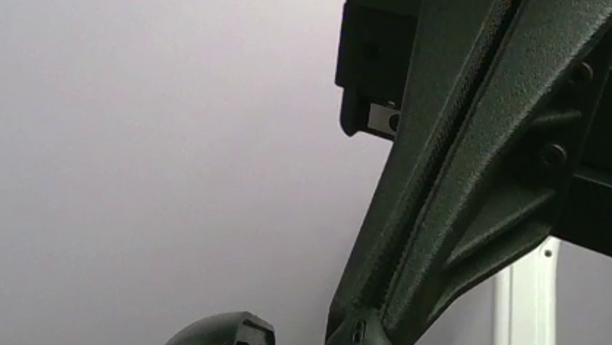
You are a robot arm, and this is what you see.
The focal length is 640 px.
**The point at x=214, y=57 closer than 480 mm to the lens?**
No

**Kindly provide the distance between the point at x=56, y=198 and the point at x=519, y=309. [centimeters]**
Around 55.8 cm

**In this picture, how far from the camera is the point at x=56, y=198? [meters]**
Around 0.779 m

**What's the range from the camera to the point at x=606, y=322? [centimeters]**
Around 73.7 cm

